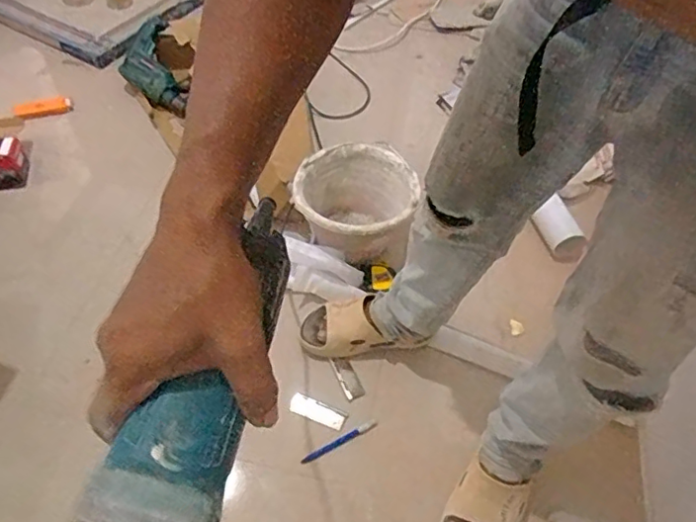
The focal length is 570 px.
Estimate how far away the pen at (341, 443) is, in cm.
101.3
